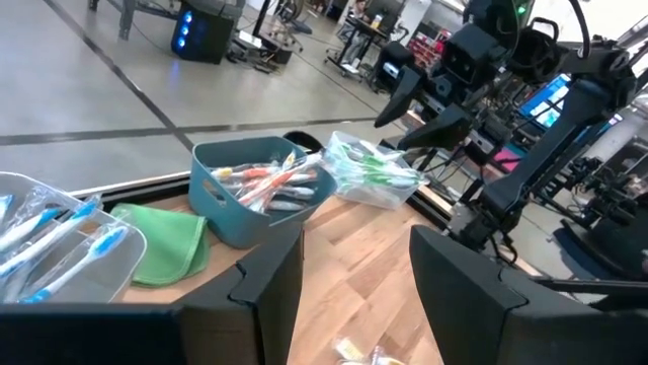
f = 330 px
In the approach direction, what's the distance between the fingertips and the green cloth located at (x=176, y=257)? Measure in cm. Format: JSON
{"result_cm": 21}
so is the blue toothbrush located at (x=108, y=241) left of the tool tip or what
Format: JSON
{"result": true}
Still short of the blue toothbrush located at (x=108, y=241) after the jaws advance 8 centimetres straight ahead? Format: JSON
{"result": true}
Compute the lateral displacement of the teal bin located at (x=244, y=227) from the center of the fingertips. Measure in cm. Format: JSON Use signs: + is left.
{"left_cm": 11}
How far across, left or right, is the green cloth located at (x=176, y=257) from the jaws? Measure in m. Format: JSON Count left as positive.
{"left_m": 0.17}
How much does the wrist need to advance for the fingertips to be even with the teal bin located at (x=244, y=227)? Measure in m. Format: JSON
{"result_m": 0.26}
